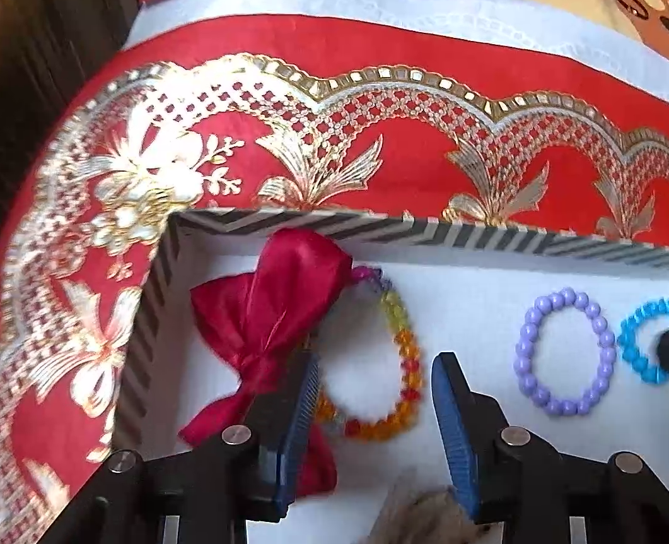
Q: What is the depth value of the red cloth located at (378, 67)? Measure in inches.
A: 8.6
Q: What is the depth value of the point at (413, 531)? Measure in inches.
A: 4.4
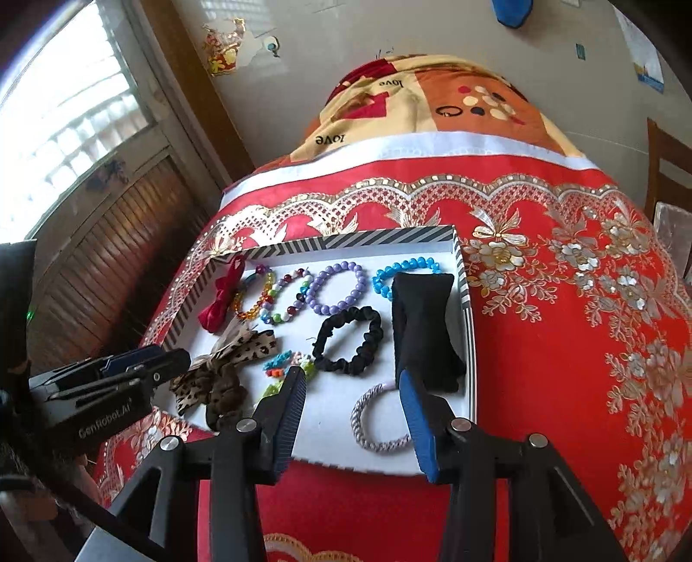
Q: What is the depth value of the black pouch located at (426, 329)? Measure in inches.
A: 7.3
Q: What is the depth value of the striped-rim tray located at (368, 237)? Measure in inches.
A: 11.1
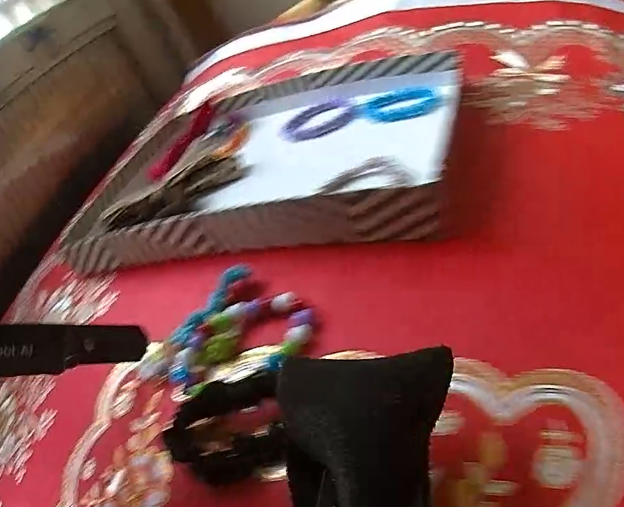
Q: What is the depth value of the point at (37, 366)? Measure in inches.
A: 5.3
Q: What is the depth value of the red tablecloth located at (602, 269)? Measure in inches.
A: 6.9
